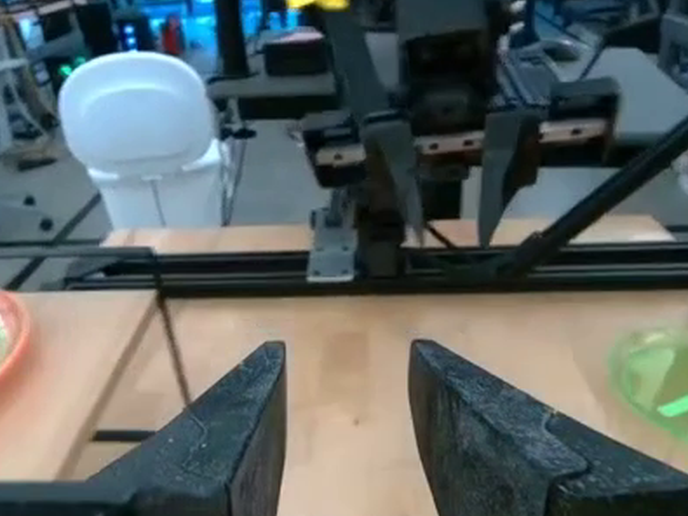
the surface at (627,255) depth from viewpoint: 66 cm
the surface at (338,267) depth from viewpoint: 64 cm
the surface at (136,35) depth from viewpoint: 481 cm
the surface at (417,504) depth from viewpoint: 40 cm
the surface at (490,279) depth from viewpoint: 62 cm
